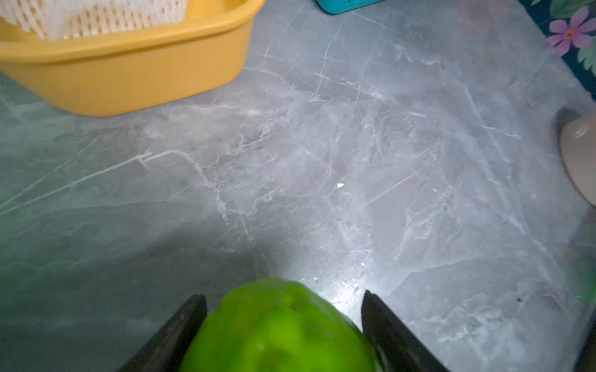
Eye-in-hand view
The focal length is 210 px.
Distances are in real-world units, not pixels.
how far away is pixel (231, 229) from pixel (203, 192)
Answer:
Somewhere around 31 millimetres.
What's the z-distance of pixel (495, 239) from the camera?
Answer:
Pixel (495, 239) sits about 208 millimetres away.
Which object lies further away from the lens, pixel (503, 261) or pixel (203, 192)?
Answer:
Probably pixel (503, 261).
What depth does the camera see pixel (212, 199) at?
Answer:
It's 147 millimetres away.
If you measured from the camera, would pixel (425, 174) or pixel (231, 229) be closer?
Answer:
Pixel (231, 229), I think.
